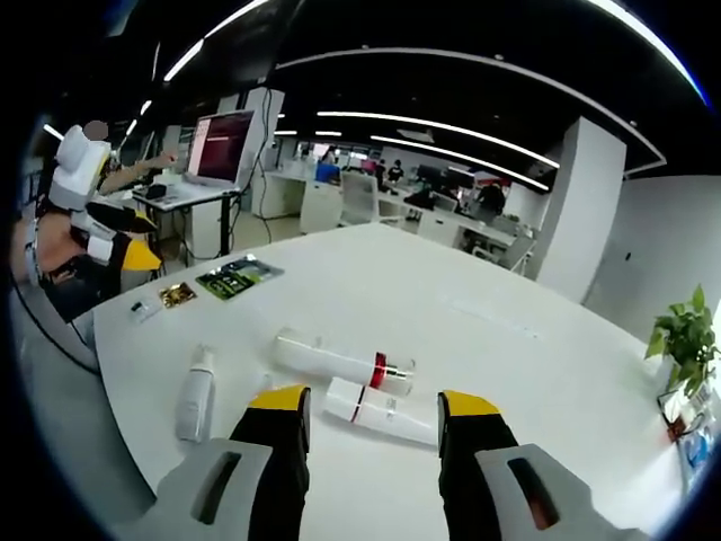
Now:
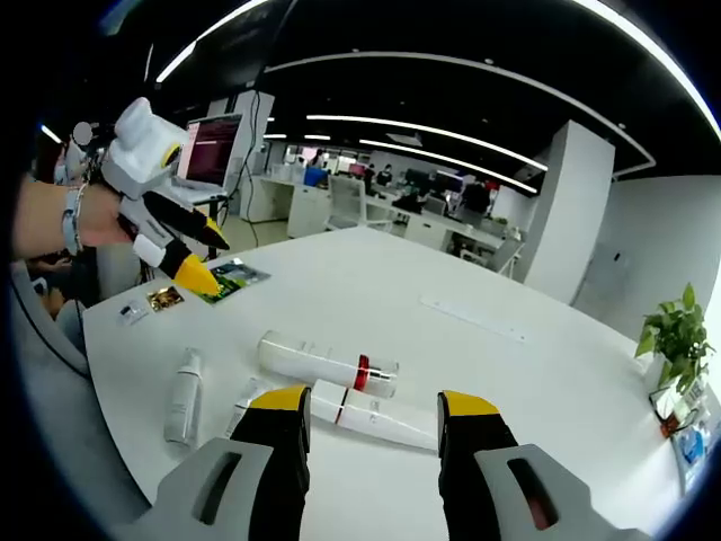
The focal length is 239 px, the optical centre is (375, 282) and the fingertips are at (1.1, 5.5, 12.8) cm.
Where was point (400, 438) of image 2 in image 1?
[418, 437]
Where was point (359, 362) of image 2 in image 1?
[376, 360]
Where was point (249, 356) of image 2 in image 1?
[263, 353]
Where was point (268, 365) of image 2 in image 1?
[283, 362]
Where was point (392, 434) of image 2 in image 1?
[410, 433]
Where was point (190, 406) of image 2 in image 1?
[203, 403]
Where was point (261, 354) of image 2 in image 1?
[276, 351]
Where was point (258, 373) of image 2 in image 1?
[272, 370]
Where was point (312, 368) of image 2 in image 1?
[327, 365]
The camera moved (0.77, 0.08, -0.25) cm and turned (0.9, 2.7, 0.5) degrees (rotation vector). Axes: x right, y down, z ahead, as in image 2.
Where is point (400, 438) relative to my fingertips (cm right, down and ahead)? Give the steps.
In image 1: (418, 437)
Lens distortion: too large to triangulate
Estimated depth ≈ 20.2 cm
Right of the camera ≈ 2.5 cm
Down from the camera ≈ 15.8 cm
Offset = (right, down, depth) - fingertips = (2.5, 15.8, 20.2) - (1.1, 5.5, 12.8) = (1.4, 10.3, 7.4) cm
Between the fingers? no
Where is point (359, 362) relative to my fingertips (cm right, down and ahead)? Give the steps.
In image 1: (376, 360)
Lens distortion: small
With the camera's turn undone = (376, 360) rotated by (-0.9, -2.7, -0.5) degrees = (365, 364)
Disparity in x = 365 - 359 = 6 px, too small to triangulate
Estimated depth ≈ 25.9 cm
Right of the camera ≈ -1.7 cm
Down from the camera ≈ 9.1 cm
Offset = (right, down, depth) - fingertips = (-1.7, 9.1, 25.9) - (1.1, 5.5, 12.8) = (-2.8, 3.6, 13.1) cm
Between the fingers? no
